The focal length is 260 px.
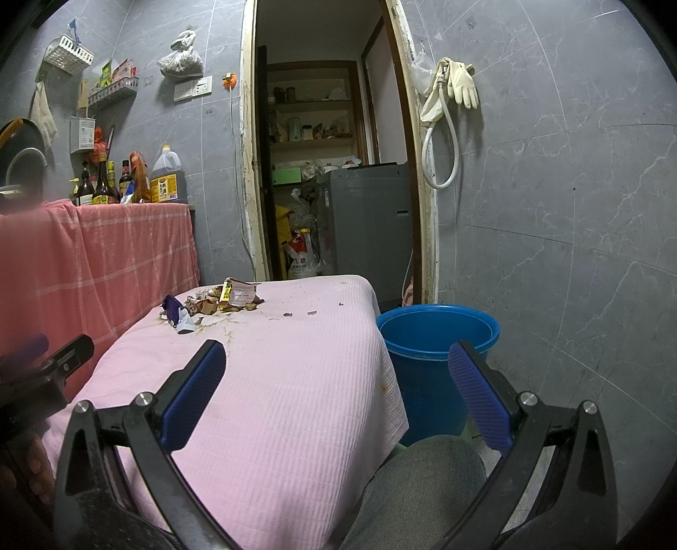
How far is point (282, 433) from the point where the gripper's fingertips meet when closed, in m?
0.117

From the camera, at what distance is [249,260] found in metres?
0.963

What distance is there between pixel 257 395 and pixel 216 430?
0.188 ft

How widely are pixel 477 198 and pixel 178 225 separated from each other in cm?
105.4

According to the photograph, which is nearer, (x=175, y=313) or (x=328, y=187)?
(x=175, y=313)

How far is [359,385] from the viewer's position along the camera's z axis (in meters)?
0.251

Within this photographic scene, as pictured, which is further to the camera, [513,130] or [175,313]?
[513,130]

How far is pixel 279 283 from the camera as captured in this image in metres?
0.598

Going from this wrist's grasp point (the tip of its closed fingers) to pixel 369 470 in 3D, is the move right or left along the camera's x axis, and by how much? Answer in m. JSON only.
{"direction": "right", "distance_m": 0.037}

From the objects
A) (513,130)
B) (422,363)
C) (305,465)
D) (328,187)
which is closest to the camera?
(305,465)

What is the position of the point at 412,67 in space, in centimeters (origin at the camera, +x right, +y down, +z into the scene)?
(33.4, -85.7, 81.9)

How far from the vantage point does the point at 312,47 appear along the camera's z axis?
1673 millimetres

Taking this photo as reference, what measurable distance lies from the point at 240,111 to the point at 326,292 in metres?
0.813

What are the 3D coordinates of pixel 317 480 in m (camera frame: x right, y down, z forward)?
(-0.012, 0.153, 0.142)

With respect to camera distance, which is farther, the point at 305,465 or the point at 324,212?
the point at 324,212

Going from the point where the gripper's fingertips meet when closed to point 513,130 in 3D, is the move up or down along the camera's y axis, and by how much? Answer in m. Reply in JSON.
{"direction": "up", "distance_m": 0.468}

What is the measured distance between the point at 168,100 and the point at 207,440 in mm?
1176

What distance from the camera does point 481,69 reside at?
0.605 meters

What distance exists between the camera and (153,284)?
54.6 centimetres

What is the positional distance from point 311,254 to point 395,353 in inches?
61.20

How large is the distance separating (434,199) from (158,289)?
1.045m

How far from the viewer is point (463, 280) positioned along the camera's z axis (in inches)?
40.50

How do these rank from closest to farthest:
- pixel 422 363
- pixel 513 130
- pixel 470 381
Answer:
1. pixel 470 381
2. pixel 422 363
3. pixel 513 130

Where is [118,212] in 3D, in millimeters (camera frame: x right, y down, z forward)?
(-456, -120, 400)

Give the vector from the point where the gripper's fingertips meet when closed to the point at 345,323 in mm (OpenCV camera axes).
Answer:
(14, 39, 226)

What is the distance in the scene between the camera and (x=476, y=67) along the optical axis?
2.039 feet

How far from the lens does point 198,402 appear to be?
78mm
